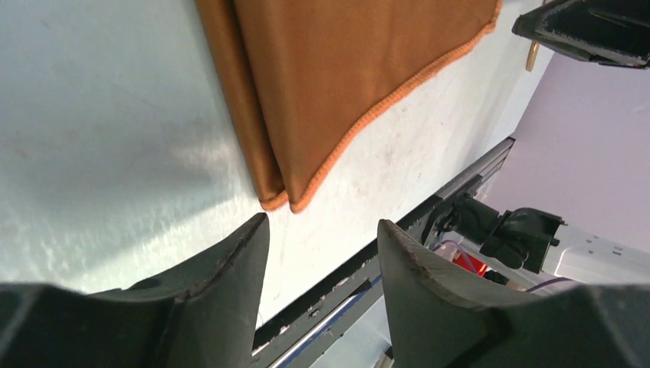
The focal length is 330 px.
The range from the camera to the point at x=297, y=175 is 6 inches.
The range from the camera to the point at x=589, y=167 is 26 inches.
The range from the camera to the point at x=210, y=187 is 6 inches.
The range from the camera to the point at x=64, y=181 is 4 inches.
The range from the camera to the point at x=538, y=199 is 29 inches.
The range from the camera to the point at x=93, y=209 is 4 inches.
